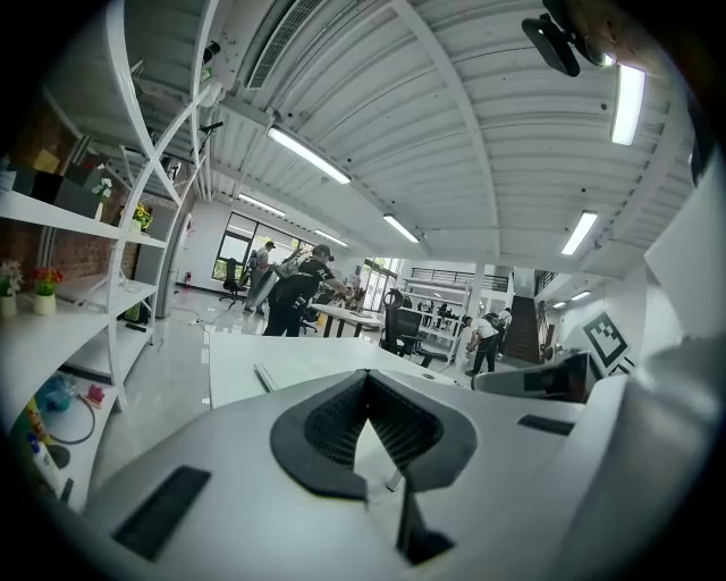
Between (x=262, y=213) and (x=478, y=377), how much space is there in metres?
5.748

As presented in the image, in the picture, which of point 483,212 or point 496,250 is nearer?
point 483,212

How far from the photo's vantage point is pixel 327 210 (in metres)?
3.969

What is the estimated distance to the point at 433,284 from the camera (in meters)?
4.188

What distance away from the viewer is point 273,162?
2407mm

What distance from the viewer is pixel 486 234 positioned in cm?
300.8

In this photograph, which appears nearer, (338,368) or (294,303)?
(338,368)

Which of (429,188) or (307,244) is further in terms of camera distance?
(307,244)

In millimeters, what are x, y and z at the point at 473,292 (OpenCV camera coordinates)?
(2663, 98, 3784)

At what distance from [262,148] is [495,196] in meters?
3.527

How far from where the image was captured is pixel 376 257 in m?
4.824

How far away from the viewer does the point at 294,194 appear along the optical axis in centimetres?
345.1

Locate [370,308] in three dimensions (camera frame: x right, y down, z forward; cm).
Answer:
(16.1, 55.6, 474.8)

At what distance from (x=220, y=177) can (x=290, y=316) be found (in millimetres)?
4119

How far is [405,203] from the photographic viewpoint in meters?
2.926

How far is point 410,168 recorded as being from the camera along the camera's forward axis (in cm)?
206.6

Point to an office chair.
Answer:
[403,330]

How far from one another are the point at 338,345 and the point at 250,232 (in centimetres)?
527.2
